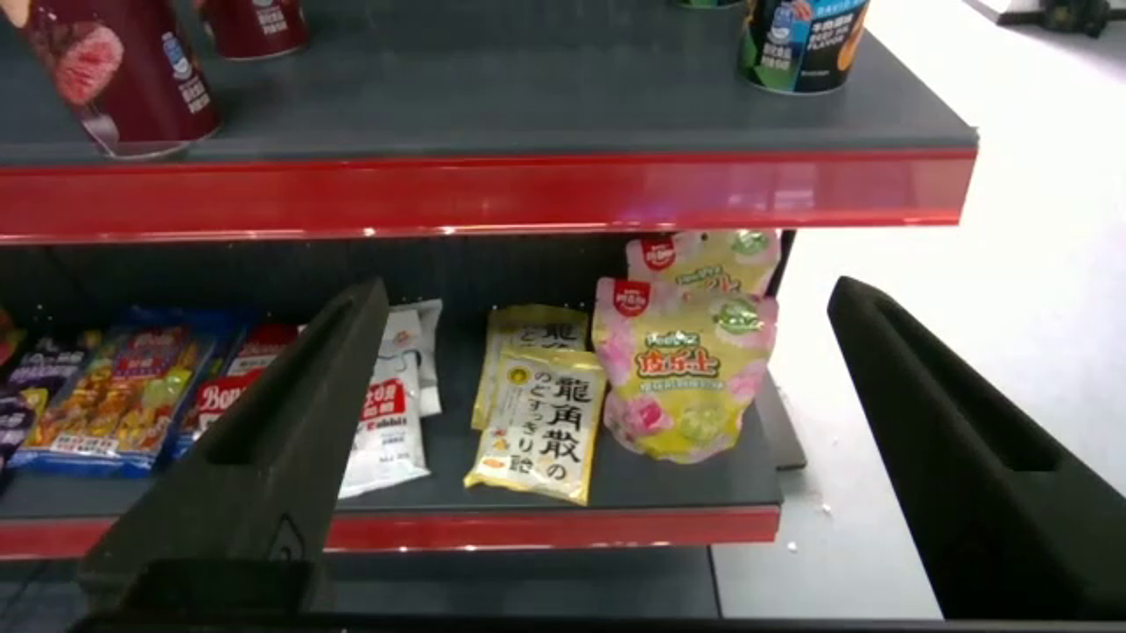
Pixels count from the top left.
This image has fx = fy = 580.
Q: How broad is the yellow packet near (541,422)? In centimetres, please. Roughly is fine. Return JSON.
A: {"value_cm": 12}
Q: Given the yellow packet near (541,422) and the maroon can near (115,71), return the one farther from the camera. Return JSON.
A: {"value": "yellow packet"}
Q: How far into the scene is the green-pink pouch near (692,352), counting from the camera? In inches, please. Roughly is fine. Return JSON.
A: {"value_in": 22}
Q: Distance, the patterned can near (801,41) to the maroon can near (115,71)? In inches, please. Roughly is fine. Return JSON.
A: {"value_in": 14}
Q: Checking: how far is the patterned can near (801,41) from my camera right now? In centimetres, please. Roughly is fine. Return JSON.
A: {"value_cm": 31}
